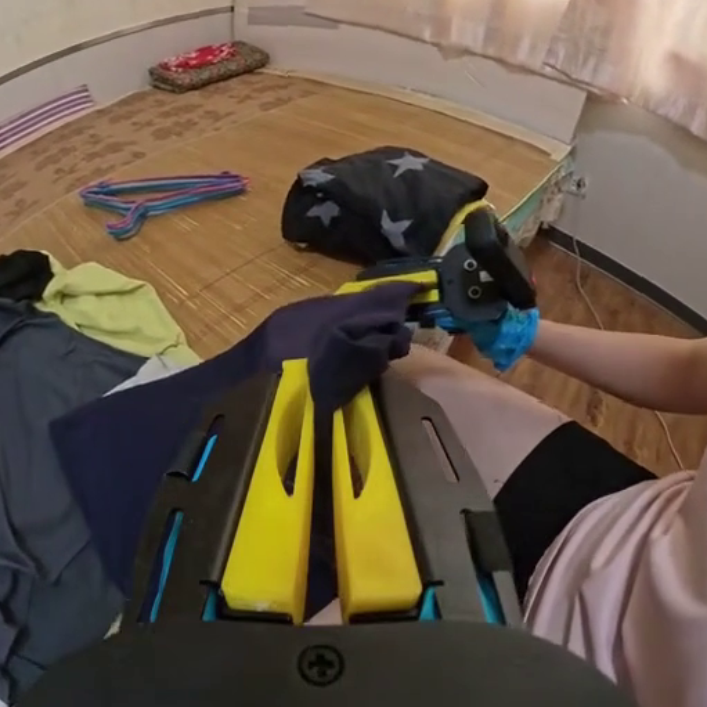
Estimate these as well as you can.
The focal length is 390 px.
estimated depth of the spot at pixel (62,76) ... 121.8 centimetres
depth reading for the spot at pixel (109,341) ... 54.6 centimetres
measured depth of the spot at pixel (33,134) ... 125.0 centimetres
greater camera distance (the spot at pixel (284,139), the spot at pixel (154,179)) ... the spot at pixel (284,139)
